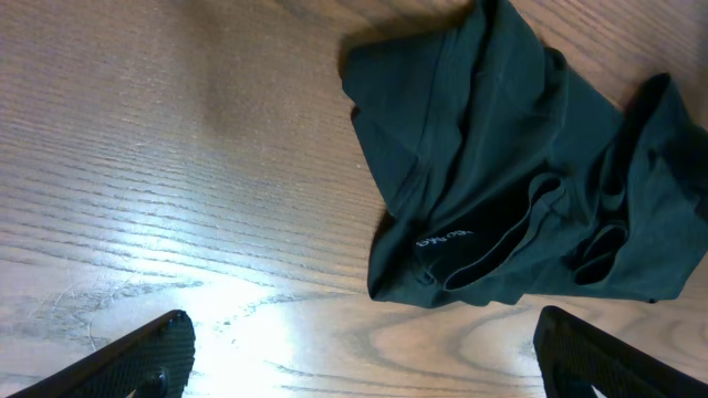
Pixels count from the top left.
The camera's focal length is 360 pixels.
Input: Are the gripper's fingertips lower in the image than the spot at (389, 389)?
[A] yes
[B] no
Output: [B]
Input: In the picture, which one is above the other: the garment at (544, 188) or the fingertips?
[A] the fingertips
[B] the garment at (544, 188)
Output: [B]
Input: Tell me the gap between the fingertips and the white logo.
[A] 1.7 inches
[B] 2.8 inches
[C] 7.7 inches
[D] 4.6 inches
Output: [C]
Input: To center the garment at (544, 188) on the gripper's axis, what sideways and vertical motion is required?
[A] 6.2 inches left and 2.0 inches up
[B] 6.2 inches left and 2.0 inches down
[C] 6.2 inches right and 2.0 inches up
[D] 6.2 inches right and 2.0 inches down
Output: [D]
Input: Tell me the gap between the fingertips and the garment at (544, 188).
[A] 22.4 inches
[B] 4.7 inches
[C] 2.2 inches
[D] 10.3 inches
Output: [D]
